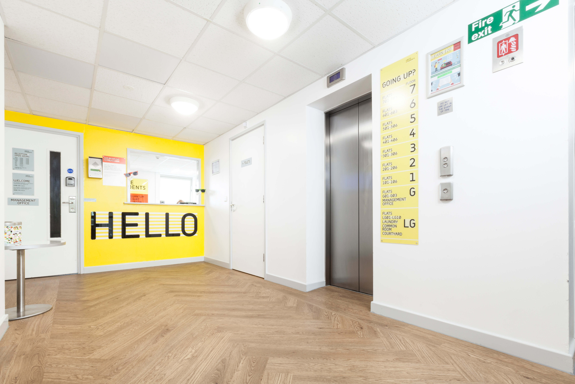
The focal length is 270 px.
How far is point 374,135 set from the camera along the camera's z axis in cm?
253

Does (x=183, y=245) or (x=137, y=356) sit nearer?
(x=137, y=356)

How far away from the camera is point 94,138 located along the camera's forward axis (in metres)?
4.61

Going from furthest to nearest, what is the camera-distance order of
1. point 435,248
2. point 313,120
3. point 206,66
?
point 313,120 → point 206,66 → point 435,248

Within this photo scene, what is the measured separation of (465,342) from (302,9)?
270 cm

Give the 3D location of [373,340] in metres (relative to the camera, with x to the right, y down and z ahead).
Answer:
(0.62, 1.06, 1.94)

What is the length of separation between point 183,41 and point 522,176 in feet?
9.29

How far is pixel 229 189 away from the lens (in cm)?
482

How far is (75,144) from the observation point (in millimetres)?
4430

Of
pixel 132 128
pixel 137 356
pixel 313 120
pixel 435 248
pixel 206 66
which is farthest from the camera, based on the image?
pixel 132 128

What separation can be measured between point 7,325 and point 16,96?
291cm

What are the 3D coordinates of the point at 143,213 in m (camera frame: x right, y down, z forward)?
(-2.65, 0.39, 4.98)

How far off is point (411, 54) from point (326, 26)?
0.75 m

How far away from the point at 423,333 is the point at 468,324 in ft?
1.01

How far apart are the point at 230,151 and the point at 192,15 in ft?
9.16

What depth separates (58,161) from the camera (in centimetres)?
425

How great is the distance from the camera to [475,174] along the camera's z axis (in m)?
1.89

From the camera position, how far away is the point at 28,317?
94.0 inches

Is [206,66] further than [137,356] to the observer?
Yes

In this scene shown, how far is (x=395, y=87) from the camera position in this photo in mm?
2383

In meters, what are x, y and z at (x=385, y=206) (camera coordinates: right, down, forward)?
(0.87, 0.13, 2.42)

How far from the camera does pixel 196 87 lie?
10.9 feet
